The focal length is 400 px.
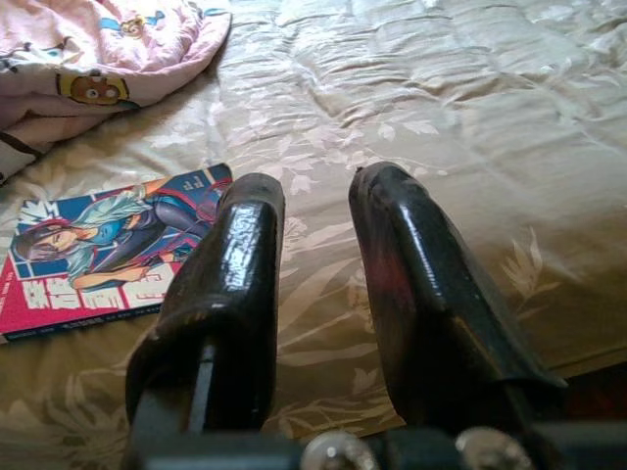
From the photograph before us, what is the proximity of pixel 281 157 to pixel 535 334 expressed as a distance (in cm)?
31.9

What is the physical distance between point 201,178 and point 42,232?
0.152m

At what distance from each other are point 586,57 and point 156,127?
59.6 centimetres

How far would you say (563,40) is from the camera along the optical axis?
1.969 feet

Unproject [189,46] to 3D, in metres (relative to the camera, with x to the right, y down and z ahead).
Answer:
(-0.188, -0.282, 0.606)

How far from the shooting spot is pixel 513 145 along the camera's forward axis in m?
0.436

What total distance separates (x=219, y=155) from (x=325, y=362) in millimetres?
254

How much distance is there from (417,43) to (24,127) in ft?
1.818

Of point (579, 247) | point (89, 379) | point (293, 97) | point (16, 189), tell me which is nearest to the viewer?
point (89, 379)

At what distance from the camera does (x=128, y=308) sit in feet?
1.011

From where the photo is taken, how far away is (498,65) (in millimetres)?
563

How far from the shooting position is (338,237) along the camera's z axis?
0.356m

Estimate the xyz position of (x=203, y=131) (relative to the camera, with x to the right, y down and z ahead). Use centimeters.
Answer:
(-13.3, -12.1, 48.4)

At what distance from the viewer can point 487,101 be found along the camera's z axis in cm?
50.0

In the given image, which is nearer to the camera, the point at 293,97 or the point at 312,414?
the point at 312,414

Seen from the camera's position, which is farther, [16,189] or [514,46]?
[514,46]

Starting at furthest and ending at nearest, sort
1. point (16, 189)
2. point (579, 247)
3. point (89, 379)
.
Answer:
point (16, 189) → point (579, 247) → point (89, 379)

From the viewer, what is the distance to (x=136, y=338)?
0.310 meters

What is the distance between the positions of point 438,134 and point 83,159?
41.0 cm

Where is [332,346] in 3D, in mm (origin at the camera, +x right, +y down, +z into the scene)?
(17, 97, 330)

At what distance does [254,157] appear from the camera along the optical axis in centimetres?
44.4

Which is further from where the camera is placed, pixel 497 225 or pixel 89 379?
pixel 497 225

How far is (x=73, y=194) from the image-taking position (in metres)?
0.413
